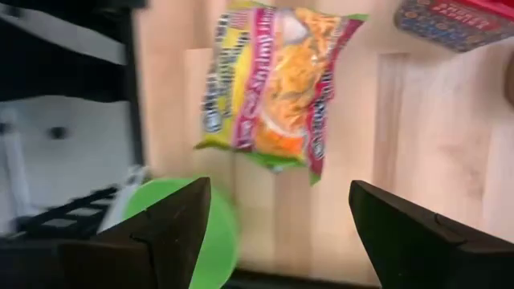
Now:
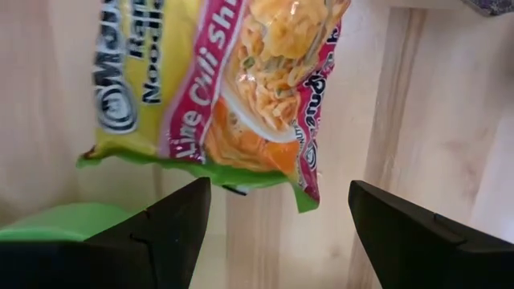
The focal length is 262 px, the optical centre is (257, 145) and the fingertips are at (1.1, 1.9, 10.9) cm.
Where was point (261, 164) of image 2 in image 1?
[282, 151]
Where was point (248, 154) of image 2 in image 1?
[274, 145]
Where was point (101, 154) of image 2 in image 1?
[203, 146]
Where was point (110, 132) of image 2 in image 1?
[208, 134]
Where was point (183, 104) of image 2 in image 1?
[242, 118]
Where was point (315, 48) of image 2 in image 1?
[311, 86]
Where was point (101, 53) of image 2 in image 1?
[206, 96]
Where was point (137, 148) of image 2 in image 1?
[221, 142]
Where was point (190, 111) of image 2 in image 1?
[244, 120]
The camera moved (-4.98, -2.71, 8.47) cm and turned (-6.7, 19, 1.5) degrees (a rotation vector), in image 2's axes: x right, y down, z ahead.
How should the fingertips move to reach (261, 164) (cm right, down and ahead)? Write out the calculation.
Same point in image 1: (282, 151)
Lens distortion: small
Corrected for the turn = (282, 151) rotated by (6.7, -19, -1.5) degrees = (193, 120)
Parallax in x = 193 - 261 = -68 px
Pixels from centre = 193 - 257 = -64 px
Depth = (focal length × move right - pixels from centre × move ahead) / parallax = (262 × (-4.98) - (-64) × 8.47) / (-68) = (-1304.76 - (-542.08)) / (-68) = -762.68 / (-68) = 11.2 cm
Right of the camera = (x - centre x) × depth / focal length = (261 - 257) × 11.2 / 262 = 0.2 cm
Down from the camera = (y - centre y) × depth / focal length = (164 - 145) × 11.2 / 262 = 0.8 cm
Offset = (right, down, depth) - fingertips = (0.2, 0.8, 11.2) - (1.1, 1.9, 10.9) = (-0.9, -1.1, 0.3) cm
If I closed now, would that point be between the fingertips? maybe
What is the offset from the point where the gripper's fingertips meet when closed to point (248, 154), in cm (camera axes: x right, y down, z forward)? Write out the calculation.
Same point in image 1: (274, 145)
Lens distortion: small
Corrected for the turn = (274, 145) rotated by (6.7, -19, -1.5) degrees = (185, 114)
Parallax in x = 185 - 248 = -63 px
Pixels from centre = 185 - 257 = -72 px
Depth = (focal length × move right - pixels from centre × move ahead) / parallax = (262 × (-4.98) - (-72) × 8.47) / (-63) = (-1304.76 - (-609.84)) / (-63) = -694.92 / (-63) = 11.0 cm
Right of the camera = (x - centre x) × depth / focal length = (248 - 257) × 11.0 / 262 = -0.4 cm
Down from the camera = (y - centre y) × depth / focal length = (154 - 145) × 11.0 / 262 = 0.4 cm
Offset = (right, down, depth) - fingertips = (-0.4, 0.4, 11.0) - (1.1, 1.9, 10.9) = (-1.5, -1.5, 0.1) cm
If I closed now, would that point be between the fingertips? maybe
